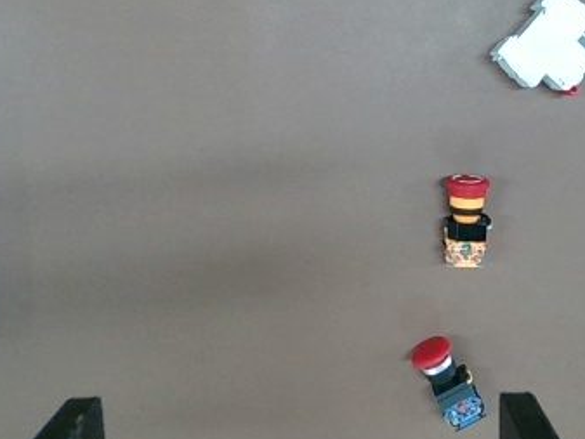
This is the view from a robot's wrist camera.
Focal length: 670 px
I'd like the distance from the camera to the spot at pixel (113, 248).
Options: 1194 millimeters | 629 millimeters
629 millimeters
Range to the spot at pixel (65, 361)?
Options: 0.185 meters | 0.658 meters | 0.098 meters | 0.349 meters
0.658 meters
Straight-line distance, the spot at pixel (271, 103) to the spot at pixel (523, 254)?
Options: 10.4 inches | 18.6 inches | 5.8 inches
10.4 inches
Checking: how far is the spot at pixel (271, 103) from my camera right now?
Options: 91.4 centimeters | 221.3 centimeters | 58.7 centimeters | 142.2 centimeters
58.7 centimeters
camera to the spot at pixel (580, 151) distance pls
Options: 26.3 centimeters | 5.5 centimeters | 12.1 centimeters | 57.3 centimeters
57.3 centimeters
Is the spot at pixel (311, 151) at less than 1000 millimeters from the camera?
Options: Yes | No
Yes
